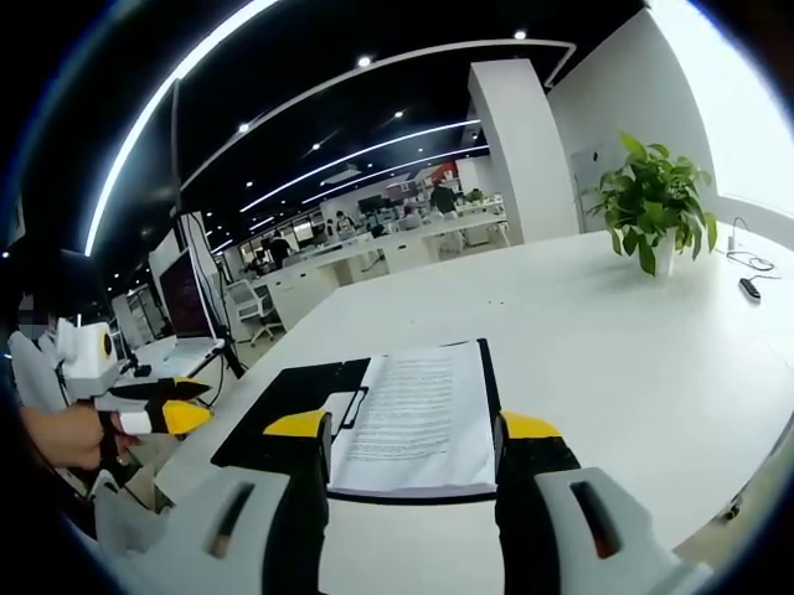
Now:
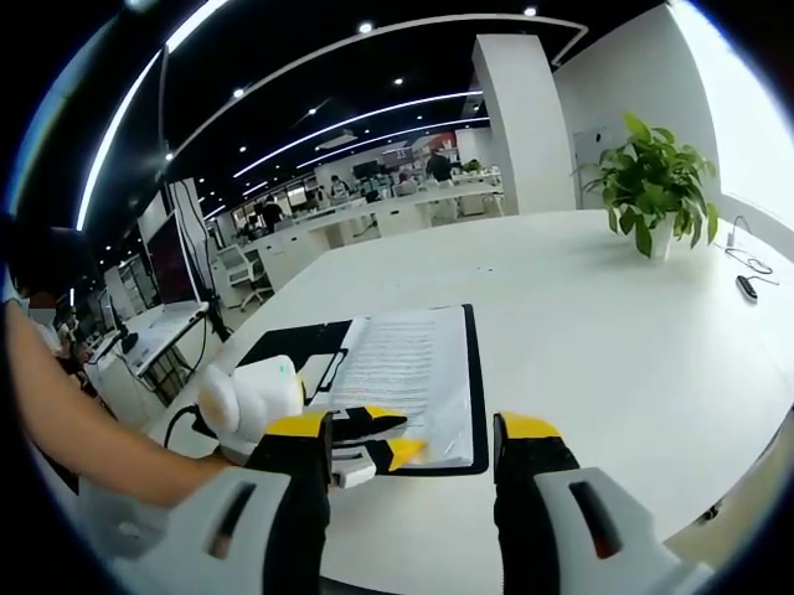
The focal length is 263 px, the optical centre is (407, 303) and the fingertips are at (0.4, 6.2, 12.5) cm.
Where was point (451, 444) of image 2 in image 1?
[474, 472]
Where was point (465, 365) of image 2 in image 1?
[484, 397]
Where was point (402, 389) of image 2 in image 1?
[424, 423]
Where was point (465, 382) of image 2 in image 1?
[485, 413]
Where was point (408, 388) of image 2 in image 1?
[430, 422]
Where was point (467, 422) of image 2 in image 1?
[489, 451]
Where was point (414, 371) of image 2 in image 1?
[435, 405]
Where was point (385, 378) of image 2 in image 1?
[407, 413]
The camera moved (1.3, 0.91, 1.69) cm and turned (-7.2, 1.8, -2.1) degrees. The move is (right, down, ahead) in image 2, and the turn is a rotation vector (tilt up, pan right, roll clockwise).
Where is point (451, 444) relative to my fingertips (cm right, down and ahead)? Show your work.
Match in image 1: (474, 472)
Lens distortion: too large to triangulate
Depth by eye ≈ 22.6 cm
Right of the camera ≈ 4.3 cm
Down from the camera ≈ 13.8 cm
Offset = (right, down, depth) − fingertips = (4.3, 13.8, 22.6) − (0.4, 6.2, 12.5) = (3.9, 7.6, 10.1) cm
If I closed now, would that point be between the fingertips? no
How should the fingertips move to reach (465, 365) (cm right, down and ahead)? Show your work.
Match in image 1: (484, 397)
Lens distortion: small
With the camera's turn undone = (484, 397) rotated by (7.2, -1.8, 2.1) degrees = (470, 363)
Shift in x = 470 − 465 = 5 px, too small to triangulate
Depth by eye ≈ 33.1 cm
Right of the camera ≈ 7.7 cm
Down from the camera ≈ 8.1 cm
Offset = (right, down, depth) − fingertips = (7.7, 8.1, 33.1) − (0.4, 6.2, 12.5) = (7.3, 1.9, 20.6) cm
If I closed now, would that point be between the fingertips? no
